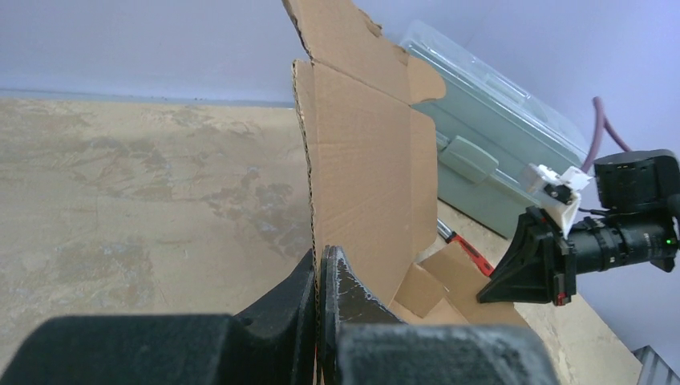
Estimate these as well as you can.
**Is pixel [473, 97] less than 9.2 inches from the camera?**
no

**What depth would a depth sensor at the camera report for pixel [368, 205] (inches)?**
8.7

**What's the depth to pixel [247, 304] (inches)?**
14.3

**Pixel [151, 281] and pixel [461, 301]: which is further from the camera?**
pixel [461, 301]

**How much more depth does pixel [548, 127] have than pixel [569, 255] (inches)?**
8.1

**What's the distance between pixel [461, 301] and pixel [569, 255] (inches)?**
5.5

